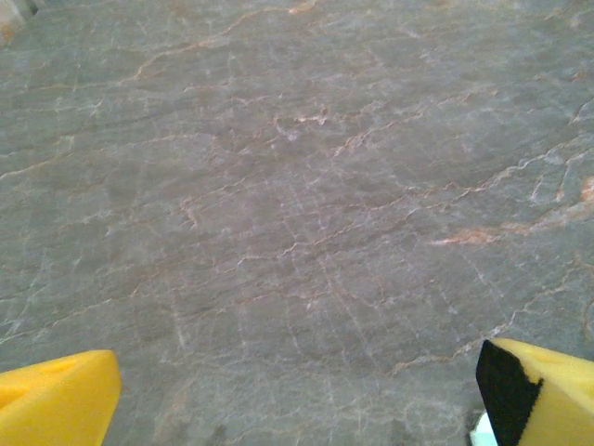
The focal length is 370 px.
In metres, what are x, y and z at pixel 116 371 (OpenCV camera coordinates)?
(-0.046, 0.038, 0.094)

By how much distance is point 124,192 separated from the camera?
0.220 meters

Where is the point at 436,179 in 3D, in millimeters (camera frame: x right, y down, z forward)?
(84, -26, 213)

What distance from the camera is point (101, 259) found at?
0.192m

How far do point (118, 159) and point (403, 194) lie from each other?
0.182 metres

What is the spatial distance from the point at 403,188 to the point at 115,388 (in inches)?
6.79

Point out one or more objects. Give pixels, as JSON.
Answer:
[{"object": "box", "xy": [483, 435]}]

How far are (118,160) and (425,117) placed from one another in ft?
0.677

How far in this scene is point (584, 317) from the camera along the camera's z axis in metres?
0.161

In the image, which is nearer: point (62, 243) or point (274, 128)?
point (62, 243)

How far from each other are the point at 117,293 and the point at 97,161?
0.340 ft

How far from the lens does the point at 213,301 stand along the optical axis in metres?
0.175

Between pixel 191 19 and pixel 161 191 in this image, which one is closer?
pixel 161 191

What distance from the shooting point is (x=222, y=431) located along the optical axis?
0.143m

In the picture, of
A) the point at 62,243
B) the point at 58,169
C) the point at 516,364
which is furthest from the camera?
the point at 58,169

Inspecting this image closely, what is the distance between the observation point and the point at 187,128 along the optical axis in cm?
25.2

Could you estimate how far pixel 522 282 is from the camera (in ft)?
0.567

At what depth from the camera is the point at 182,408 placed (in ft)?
0.487
